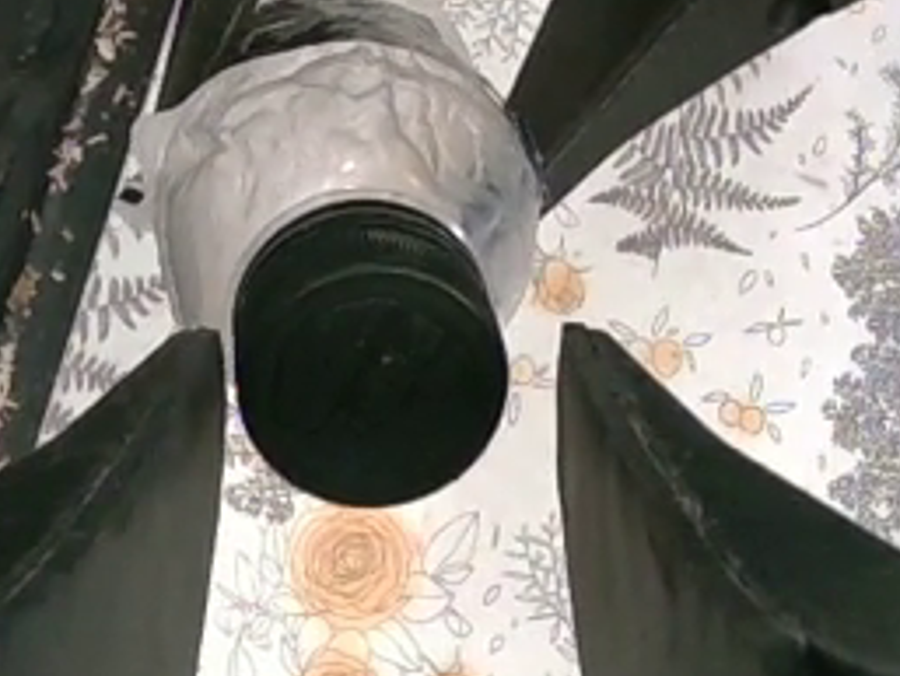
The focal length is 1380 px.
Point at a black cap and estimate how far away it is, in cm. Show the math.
Position in the image: (369, 341)
Edges: (369, 204), (369, 506)
Apparent size = 506 − 204 = 302 px
Real size ≈ 3.4 cm
Depth = focal length × real size ÷ apparent size = 1380 × 3.4 ÷ 302 = 15.5 cm
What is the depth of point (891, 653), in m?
0.065
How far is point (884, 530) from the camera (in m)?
0.474
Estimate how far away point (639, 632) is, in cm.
9.5
